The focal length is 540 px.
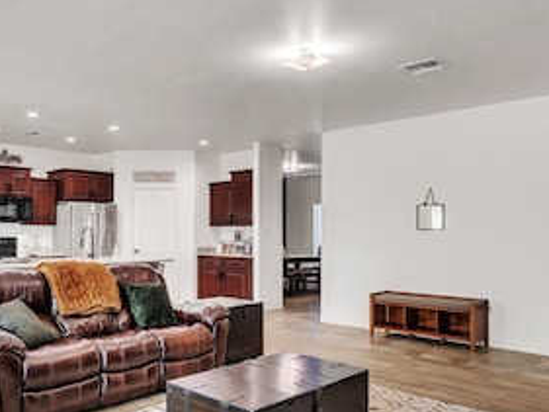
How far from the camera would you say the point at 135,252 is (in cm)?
879

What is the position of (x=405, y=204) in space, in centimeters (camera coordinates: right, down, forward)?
(146, 0, 672)

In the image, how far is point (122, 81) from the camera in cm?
477

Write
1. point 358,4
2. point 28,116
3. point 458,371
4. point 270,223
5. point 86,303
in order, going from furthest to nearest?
1. point 270,223
2. point 28,116
3. point 458,371
4. point 86,303
5. point 358,4

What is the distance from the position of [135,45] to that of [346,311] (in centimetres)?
457

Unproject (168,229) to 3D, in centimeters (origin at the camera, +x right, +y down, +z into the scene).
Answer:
(-184, 41, 900)

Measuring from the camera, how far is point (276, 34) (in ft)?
12.4

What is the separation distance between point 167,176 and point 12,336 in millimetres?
6034

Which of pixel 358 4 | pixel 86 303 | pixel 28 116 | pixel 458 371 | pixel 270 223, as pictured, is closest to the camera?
pixel 358 4

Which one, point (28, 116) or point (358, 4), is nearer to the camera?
point (358, 4)

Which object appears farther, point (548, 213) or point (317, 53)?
point (548, 213)

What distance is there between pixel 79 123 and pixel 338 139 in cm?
335

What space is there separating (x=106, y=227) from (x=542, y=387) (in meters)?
6.34

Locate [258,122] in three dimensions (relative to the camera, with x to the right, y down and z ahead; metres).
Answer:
(-0.25, -1.03, 6.85)

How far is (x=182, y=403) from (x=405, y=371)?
271 cm

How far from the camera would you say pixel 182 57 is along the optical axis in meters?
4.20

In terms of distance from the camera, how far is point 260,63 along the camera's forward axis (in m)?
4.42

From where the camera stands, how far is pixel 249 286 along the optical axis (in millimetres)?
8584

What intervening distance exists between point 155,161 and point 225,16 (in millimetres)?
5826

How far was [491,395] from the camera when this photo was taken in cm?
433

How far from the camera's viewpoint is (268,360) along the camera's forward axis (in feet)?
11.2

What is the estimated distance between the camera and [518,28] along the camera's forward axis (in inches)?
156

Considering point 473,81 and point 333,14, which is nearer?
point 333,14
